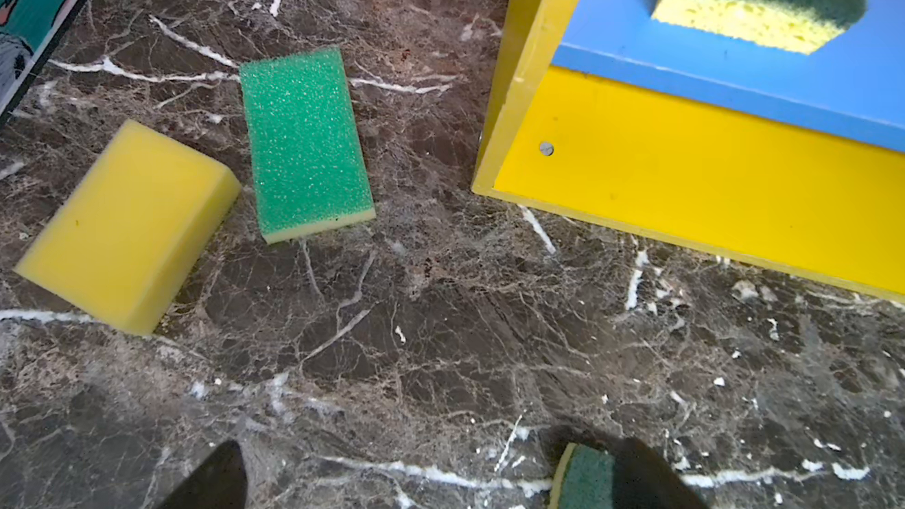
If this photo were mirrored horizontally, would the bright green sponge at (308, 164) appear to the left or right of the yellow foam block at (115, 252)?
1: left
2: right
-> 1
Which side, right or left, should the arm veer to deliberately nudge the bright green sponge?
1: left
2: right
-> 1
